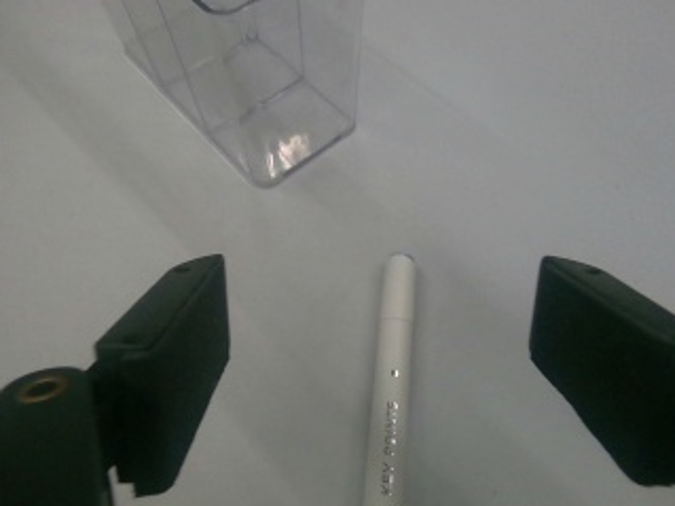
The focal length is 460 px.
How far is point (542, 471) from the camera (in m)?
0.157
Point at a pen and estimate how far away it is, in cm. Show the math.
Location: (394, 382)
Endpoints: (376, 380), (410, 382)
Size in the image = √((410 - 376)² + (382 - 380)²) = 34 px
True size ≈ 1.2 cm
Depth = focal length · true size / size in the image = 460 · 1.2 / 34 = 16.2 cm
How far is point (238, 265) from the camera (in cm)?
19.2
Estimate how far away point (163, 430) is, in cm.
6.6
